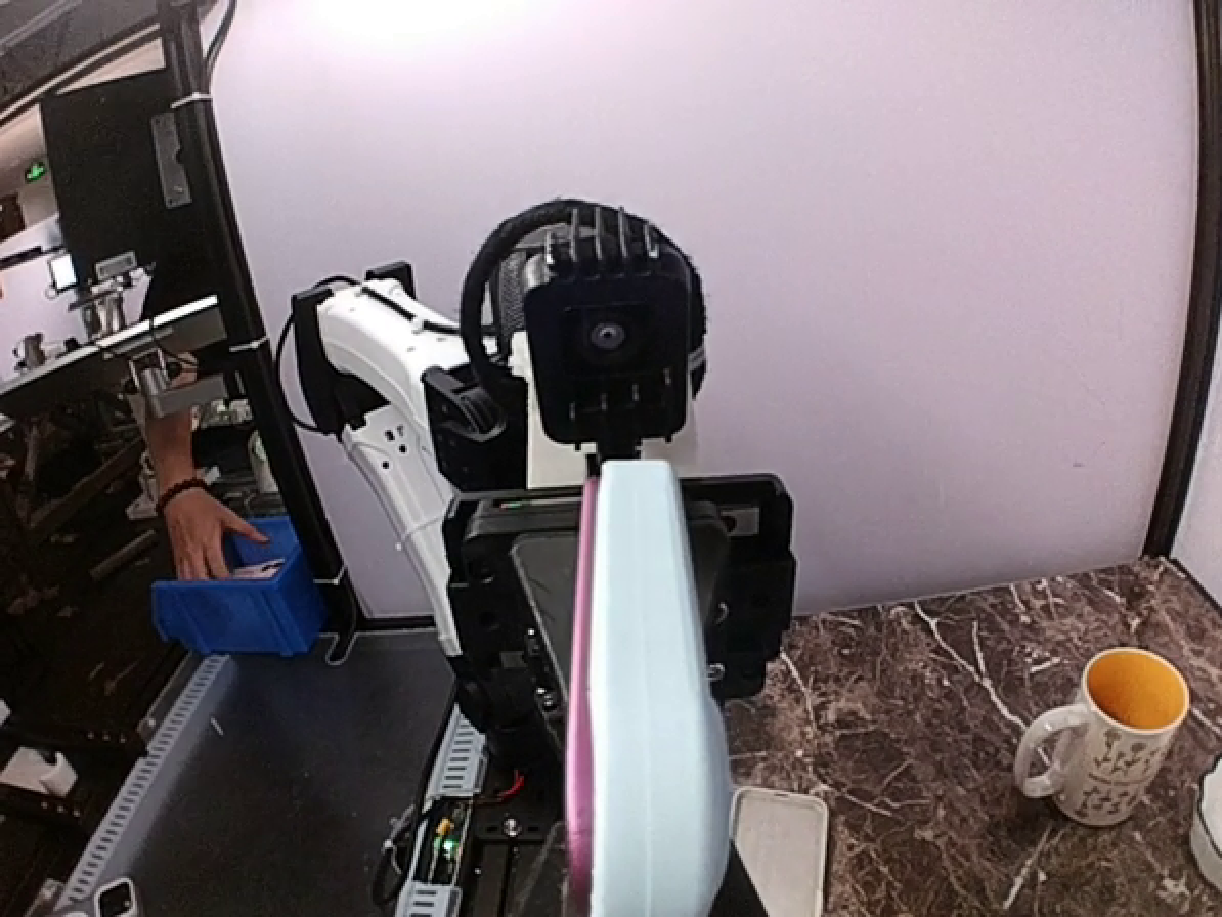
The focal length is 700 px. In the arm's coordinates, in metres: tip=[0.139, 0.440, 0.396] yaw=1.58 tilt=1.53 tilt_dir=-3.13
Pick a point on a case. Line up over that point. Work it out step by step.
Case: at (656, 717)
Where the gripper would land: below the image
Offset right in the image ≈ 0.005 m
Offset up in the image ≈ -0.006 m (as if seen from straight overhead; perspective puts the point's pixel above the landing spot)
Image right, in the arm's axes = (cos(yaw), sin(yaw)) = (cos(1.58), sin(1.58)) = (-0.009, 1.000)
Image up, in the arm's axes = (-sin(yaw), cos(yaw)) = (-1.000, -0.009)
Move = offset right · image right + offset up · image up = 0.005 · (-0.009, 1.000) + (-0.006) · (-1.000, -0.009) = (0.006, 0.005) m
New position = tip + move = (0.139, 0.440) + (0.006, 0.005) = (0.145, 0.445) m
Length of the move = √(0.006² + 0.005²) = 0.008 m
Lined up before the move (within 0.02 m)? 0.008 < 0.02, so yes
